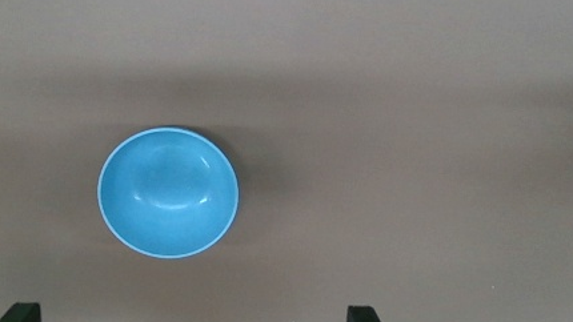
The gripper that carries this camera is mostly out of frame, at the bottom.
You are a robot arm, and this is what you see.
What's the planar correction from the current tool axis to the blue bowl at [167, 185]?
Left: 54 mm, down: 36 mm.
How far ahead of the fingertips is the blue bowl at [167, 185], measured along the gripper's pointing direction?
367 mm.
